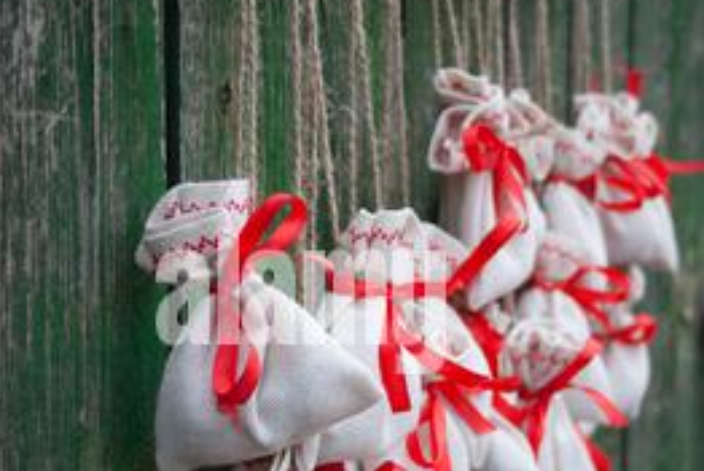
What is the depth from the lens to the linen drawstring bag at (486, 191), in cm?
107.0
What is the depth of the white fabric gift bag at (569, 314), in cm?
117.3
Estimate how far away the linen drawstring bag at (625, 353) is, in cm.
130.8
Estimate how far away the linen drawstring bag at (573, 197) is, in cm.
122.9
